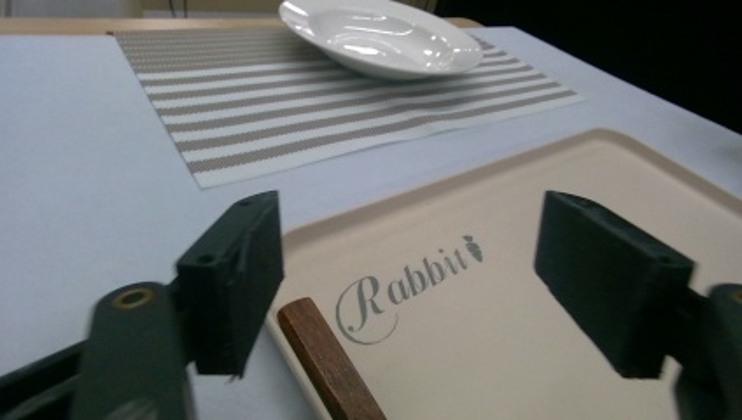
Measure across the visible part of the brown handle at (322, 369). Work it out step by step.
Actual span ≈ 1.5 cm
Edges: (310, 377), (346, 355)
Span in pixels = √((346 − 310)² + (377 − 355)²) = 42 px
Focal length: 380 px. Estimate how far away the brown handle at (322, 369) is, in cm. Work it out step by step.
Distance = focal length × actual span / span in pixels = 380 × 1.5 / 42 = 13.6 cm
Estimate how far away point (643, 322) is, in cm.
6.9
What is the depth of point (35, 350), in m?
0.14
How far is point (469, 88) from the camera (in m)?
0.41
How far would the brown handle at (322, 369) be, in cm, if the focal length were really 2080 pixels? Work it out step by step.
Distance = focal length × actual span / span in pixels = 2080 × 1.5 / 42 = 74.3 cm
